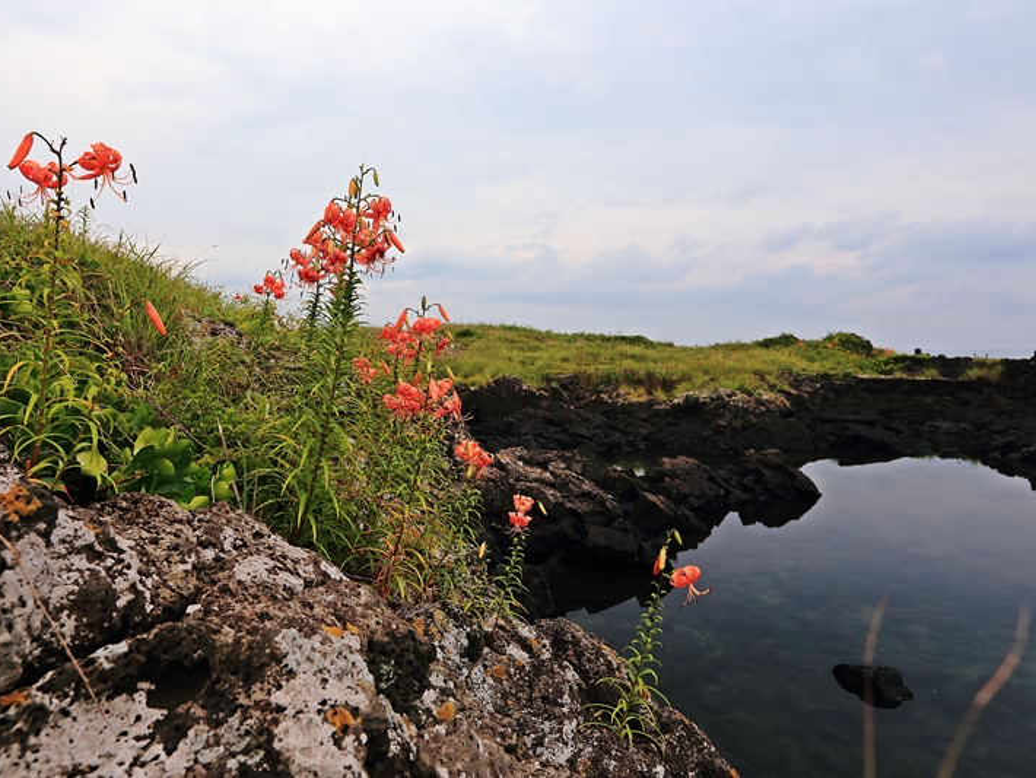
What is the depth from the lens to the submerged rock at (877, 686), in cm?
281.0
